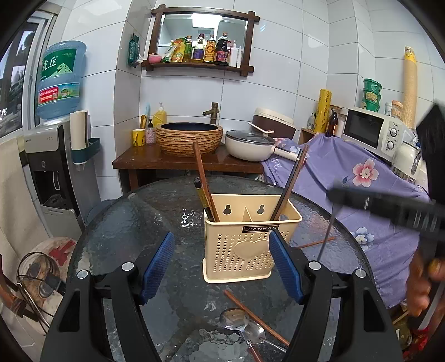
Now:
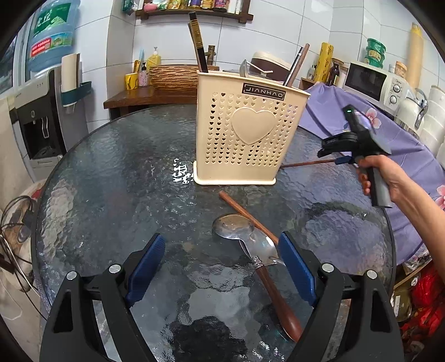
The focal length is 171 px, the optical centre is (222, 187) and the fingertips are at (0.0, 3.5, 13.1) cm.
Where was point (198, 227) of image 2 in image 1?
[207, 315]
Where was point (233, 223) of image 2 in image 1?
[234, 315]
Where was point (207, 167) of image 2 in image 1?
[214, 273]
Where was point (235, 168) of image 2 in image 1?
[237, 272]
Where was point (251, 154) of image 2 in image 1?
[249, 264]
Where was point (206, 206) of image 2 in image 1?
[213, 301]
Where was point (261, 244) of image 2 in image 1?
[253, 332]
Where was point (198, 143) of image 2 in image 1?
[207, 258]
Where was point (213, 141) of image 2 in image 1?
[219, 260]
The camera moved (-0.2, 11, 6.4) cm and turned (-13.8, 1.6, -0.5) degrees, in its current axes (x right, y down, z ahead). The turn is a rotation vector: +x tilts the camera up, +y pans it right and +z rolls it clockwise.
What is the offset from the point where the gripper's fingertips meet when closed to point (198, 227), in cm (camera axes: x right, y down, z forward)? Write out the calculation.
Match in image 1: (207, 315)
Lens distortion: too large to triangulate
Depth: about 19.9 cm
Right of the camera = (x - centre x) * depth / focal length = (198 - 222) * 19.9 / 171 = -2.8 cm
Down from the camera = (y - centre y) * depth / focal length = (227 - 187) * 19.9 / 171 = 4.7 cm
Offset = (right, down, depth) - fingertips = (-2.8, 4.7, 19.9) - (0.0, 3.5, 13.1) = (-2.8, 1.2, 6.8) cm
Between the fingers? no
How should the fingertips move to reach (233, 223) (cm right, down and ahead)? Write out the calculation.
Match in image 1: (234, 315)
Lens distortion: too large to triangulate
Depth: about 19.8 cm
Right of the camera: about 1.4 cm
Down from the camera: about 4.3 cm
Offset = (right, down, depth) - fingertips = (1.4, 4.3, 19.8) - (0.0, 3.5, 13.1) = (1.4, 0.8, 6.7) cm
Between the fingers? no
